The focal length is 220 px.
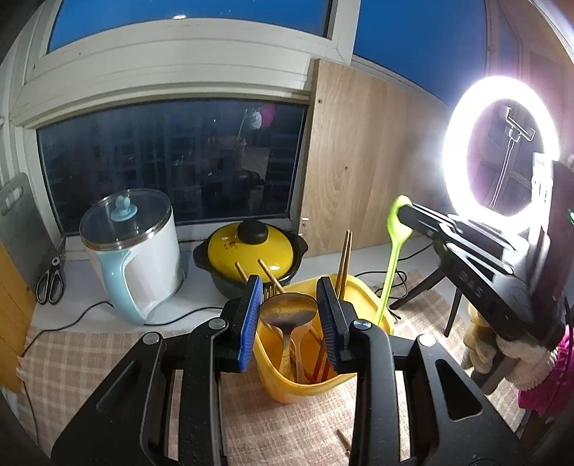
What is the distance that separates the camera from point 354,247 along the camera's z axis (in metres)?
0.549

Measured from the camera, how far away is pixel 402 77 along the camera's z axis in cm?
43.9

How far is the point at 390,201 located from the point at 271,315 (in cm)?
50.4

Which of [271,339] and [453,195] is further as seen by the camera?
[453,195]

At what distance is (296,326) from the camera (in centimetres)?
11.0

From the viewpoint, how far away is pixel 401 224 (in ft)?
0.586

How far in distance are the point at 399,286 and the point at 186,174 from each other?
1.752 feet

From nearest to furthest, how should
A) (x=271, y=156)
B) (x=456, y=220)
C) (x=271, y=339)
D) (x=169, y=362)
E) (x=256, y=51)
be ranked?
(x=169, y=362) < (x=456, y=220) < (x=271, y=339) < (x=256, y=51) < (x=271, y=156)

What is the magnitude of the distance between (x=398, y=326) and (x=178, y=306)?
15.91 inches

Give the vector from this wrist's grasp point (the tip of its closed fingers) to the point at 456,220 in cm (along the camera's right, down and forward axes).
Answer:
(14.5, -4.1, 1.8)

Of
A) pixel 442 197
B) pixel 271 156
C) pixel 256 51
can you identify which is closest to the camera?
pixel 256 51

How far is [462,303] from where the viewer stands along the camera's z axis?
409 millimetres

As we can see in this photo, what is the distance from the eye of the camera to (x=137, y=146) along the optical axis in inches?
13.67

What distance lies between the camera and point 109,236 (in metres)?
0.231

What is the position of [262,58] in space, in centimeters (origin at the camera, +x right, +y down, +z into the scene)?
(-4.2, -28.4, 29.2)

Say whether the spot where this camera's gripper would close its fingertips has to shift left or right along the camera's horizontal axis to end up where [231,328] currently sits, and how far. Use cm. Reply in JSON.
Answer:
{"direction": "left", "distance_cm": 2.1}

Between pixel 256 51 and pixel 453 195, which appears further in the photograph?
pixel 256 51

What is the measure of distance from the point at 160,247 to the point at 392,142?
50.3cm

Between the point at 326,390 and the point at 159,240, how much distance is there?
0.911 ft

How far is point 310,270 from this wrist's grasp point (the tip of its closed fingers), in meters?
0.344

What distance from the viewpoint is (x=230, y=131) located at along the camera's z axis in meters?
0.410

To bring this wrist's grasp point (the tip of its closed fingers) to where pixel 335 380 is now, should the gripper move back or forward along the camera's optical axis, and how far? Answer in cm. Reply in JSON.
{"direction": "forward", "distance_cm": 1.9}

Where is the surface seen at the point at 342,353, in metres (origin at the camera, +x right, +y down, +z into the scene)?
(0.020, 0.046, 0.069)

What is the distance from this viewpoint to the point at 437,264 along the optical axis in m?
0.537

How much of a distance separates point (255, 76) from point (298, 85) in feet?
0.267

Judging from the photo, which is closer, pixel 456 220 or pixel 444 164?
pixel 456 220

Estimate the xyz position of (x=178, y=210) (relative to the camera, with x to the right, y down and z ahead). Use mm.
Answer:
(-251, -38, 465)
